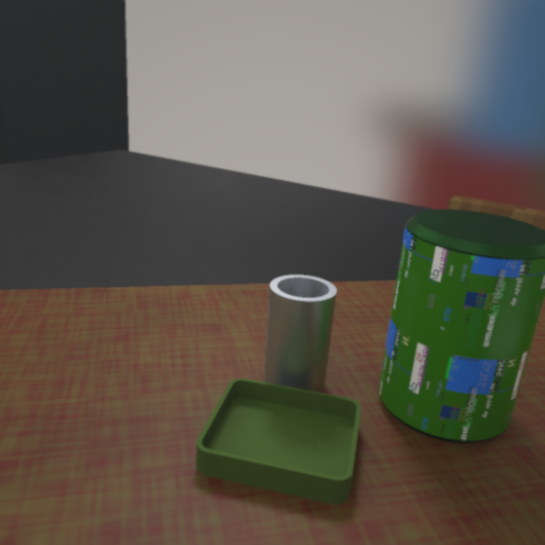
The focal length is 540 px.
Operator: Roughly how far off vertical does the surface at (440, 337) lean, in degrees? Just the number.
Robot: 0
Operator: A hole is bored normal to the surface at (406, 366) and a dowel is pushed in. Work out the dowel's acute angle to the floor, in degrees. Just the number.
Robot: 0
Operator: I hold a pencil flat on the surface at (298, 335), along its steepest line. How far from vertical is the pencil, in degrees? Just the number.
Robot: 0
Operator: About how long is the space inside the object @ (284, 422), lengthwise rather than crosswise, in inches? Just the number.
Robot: 2.7
